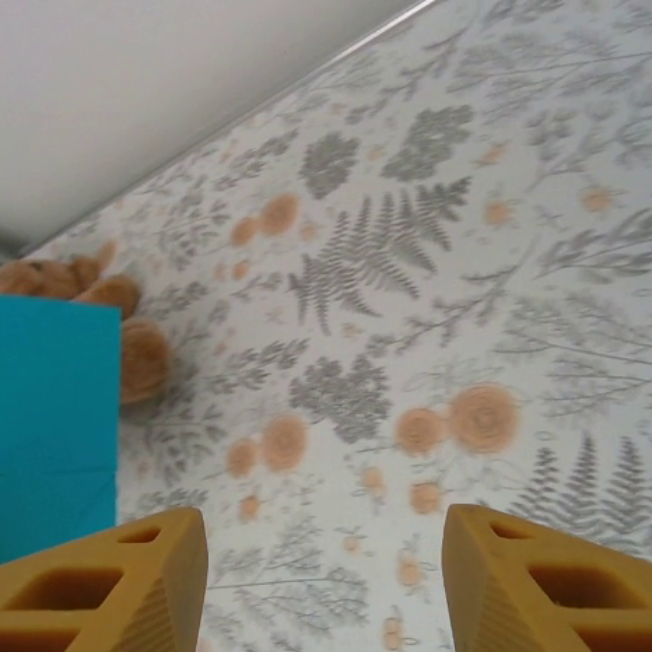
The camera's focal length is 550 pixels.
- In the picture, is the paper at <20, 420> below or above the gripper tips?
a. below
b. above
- b
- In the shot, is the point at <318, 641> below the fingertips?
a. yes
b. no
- a
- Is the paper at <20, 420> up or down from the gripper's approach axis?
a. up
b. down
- b
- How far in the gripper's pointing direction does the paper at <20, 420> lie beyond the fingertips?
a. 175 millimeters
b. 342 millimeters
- a
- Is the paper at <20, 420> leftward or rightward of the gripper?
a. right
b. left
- b
